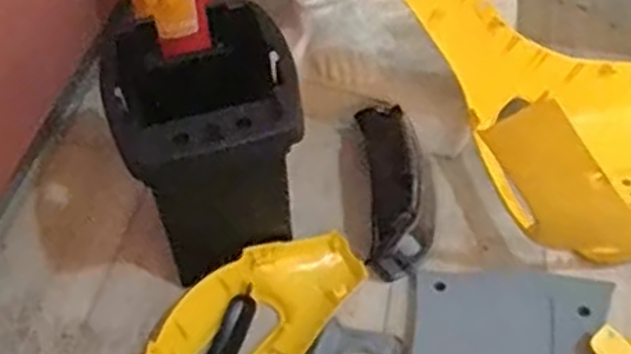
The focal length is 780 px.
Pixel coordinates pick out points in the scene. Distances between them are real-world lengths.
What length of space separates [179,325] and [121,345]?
103mm

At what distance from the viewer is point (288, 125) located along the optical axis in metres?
0.818

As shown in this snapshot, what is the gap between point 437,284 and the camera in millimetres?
1065

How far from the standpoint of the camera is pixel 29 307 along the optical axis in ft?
3.445

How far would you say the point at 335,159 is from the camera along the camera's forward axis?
4.119 feet

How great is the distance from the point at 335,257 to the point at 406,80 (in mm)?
317

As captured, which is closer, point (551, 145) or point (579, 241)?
point (551, 145)

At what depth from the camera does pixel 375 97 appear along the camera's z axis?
1230 mm

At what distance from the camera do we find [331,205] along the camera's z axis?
49.49 inches

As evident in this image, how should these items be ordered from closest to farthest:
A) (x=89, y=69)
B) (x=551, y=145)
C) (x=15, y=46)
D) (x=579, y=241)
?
(x=551, y=145), (x=579, y=241), (x=15, y=46), (x=89, y=69)

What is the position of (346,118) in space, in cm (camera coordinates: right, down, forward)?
(4.7, -9.4, 123.1)

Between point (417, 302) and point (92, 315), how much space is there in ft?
1.435

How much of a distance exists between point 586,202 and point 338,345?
1.124 feet

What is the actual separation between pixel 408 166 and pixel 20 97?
55.9 cm

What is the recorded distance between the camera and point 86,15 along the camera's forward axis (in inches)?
50.51

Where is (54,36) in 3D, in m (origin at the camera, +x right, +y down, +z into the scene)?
(-0.420, -0.226, 1.212)

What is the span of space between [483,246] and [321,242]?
0.229m

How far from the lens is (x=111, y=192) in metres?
1.196

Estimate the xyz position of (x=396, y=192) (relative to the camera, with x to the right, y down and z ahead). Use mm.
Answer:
(108, 21, 1073)

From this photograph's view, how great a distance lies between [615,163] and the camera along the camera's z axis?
3.844ft

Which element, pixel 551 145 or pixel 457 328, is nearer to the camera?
pixel 551 145

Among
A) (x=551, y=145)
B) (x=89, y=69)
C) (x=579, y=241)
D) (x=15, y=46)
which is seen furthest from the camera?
(x=89, y=69)
